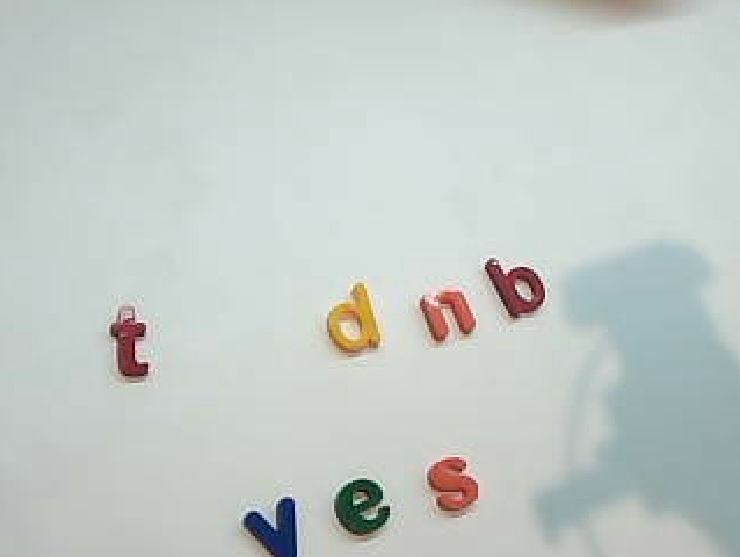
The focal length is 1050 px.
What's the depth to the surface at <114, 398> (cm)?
About 45.7 cm
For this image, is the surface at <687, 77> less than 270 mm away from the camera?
No
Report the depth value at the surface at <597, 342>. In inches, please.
About 20.8 in
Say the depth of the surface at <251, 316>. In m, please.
About 0.488 m
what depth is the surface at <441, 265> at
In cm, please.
About 52.5 cm
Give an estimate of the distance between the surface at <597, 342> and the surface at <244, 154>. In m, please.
About 0.200 m
